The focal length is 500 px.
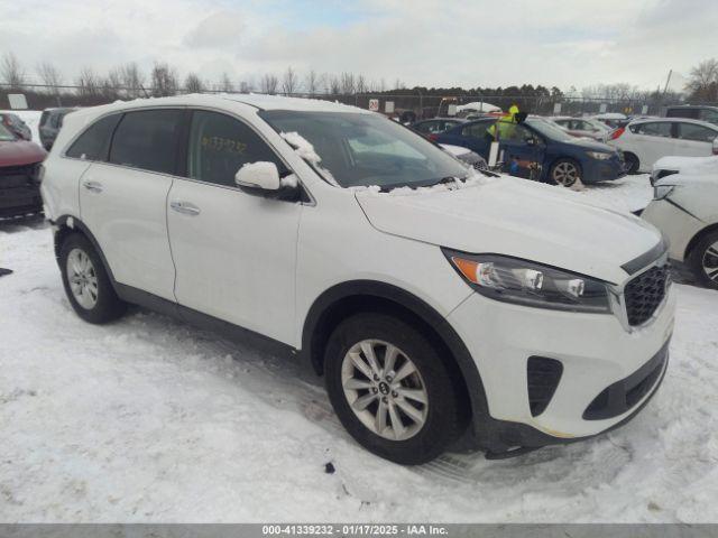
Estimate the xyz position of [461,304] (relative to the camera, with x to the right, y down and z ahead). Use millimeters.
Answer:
(442, 152, 2139)

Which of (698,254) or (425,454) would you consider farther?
(698,254)

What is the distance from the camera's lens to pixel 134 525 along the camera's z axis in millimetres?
2203

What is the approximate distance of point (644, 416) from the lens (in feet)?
9.52

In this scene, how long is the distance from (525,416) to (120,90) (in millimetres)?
36937

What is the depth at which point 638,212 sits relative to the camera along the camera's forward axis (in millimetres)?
6637

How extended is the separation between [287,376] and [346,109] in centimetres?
199

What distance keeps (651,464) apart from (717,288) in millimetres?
3365

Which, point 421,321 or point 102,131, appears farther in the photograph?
point 102,131

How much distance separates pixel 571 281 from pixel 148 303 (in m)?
2.91

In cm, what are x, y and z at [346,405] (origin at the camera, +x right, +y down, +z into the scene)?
(-7, 74, 269)

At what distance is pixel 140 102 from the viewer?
3.77 metres

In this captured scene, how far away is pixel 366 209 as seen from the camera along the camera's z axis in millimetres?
2502

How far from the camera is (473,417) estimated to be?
226cm

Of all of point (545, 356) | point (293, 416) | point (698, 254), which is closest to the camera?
point (545, 356)

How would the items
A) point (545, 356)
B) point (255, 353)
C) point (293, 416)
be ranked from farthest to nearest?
point (255, 353), point (293, 416), point (545, 356)

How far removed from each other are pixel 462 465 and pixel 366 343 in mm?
845

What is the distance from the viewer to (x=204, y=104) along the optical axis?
3.29 meters

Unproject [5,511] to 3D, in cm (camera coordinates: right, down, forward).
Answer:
(-161, 111, 226)

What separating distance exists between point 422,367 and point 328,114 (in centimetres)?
193

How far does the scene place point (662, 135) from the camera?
13.1 meters

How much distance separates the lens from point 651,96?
40719 millimetres
